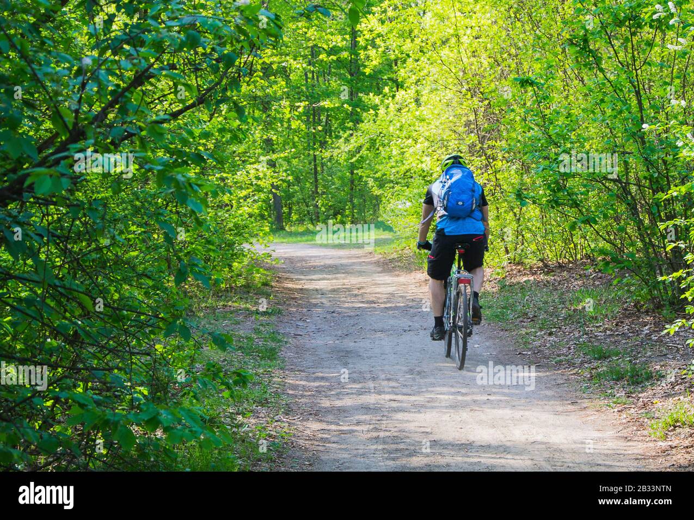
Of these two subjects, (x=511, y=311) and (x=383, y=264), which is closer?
(x=511, y=311)

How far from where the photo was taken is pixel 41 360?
829 cm

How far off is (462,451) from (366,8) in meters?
54.3

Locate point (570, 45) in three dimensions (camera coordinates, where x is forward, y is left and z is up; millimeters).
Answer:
(16895, -2823, 2703)

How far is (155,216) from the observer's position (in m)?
8.72

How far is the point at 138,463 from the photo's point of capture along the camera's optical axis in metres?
9.16

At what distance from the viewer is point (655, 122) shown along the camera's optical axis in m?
16.9

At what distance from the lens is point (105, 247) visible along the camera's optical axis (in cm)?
895

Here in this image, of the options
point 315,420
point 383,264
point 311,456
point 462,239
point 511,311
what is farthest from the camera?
point 383,264

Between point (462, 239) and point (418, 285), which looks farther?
point (418, 285)

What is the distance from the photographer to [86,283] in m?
9.23

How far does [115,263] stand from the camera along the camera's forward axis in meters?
9.43

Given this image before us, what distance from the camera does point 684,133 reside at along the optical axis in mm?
12309

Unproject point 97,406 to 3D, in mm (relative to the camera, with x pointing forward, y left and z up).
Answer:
(7404, 1379, -812)

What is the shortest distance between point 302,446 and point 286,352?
308 inches

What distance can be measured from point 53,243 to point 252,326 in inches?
587

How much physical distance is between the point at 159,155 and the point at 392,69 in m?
58.1

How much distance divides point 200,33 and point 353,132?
161ft

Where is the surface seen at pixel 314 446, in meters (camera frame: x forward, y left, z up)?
(11.82, 0.28, -1.65)

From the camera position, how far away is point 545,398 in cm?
1421

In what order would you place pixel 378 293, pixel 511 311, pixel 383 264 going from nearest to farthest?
pixel 511 311, pixel 378 293, pixel 383 264

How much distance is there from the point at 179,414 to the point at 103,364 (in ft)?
8.10

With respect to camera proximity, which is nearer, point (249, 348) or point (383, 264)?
point (249, 348)
